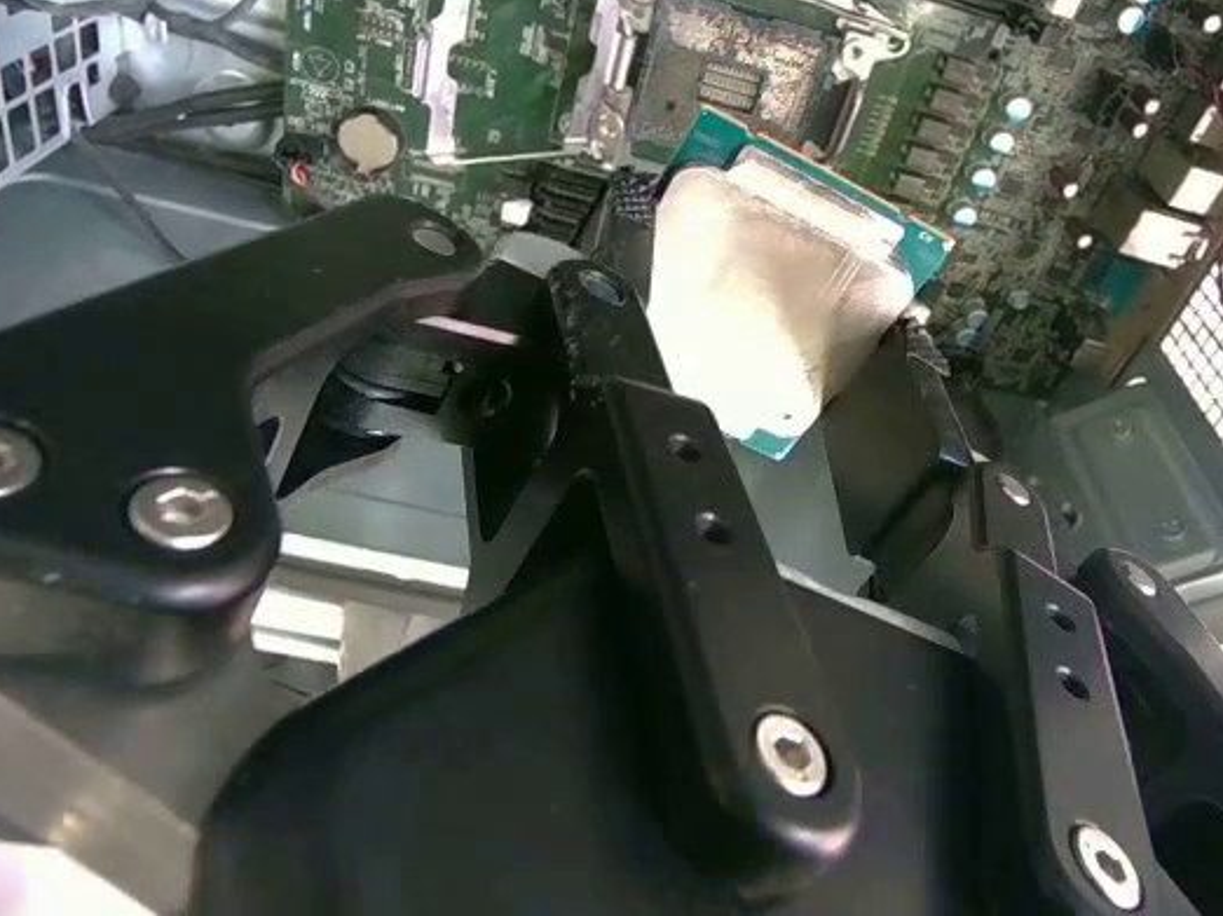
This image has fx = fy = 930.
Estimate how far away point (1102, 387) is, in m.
0.335
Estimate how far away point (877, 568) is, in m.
0.125
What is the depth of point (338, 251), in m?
0.093
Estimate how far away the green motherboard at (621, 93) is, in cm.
30.6
